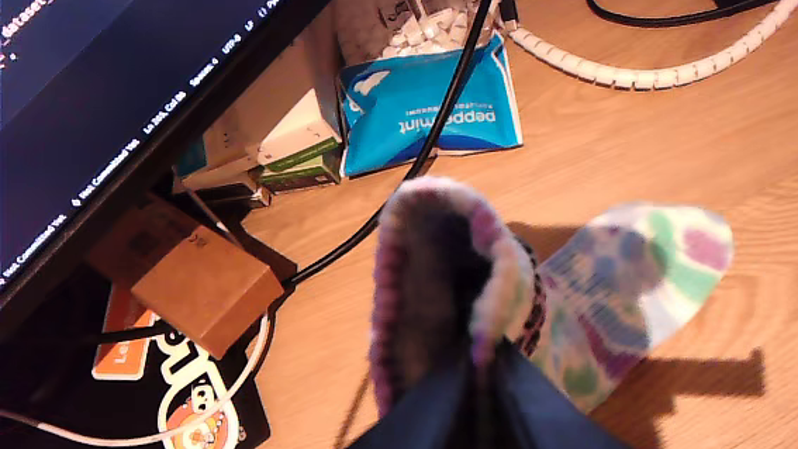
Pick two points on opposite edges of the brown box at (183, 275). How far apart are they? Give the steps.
True span ≈ 5.4 cm
Edge pixels: (157, 312), (215, 231)
Apparent span = sqrt((215 - 157)^2 + (312 - 231)^2) = 100 px
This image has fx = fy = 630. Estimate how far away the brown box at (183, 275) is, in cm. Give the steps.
Distance = focal length * true span / apparent span = 630 * 5.4 / 100 = 34.0 cm
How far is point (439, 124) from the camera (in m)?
0.381
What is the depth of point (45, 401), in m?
0.377
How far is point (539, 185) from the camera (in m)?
0.390
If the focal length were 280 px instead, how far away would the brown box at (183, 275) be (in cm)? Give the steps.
Distance = focal length * true span / apparent span = 280 * 5.4 / 100 = 15.1 cm
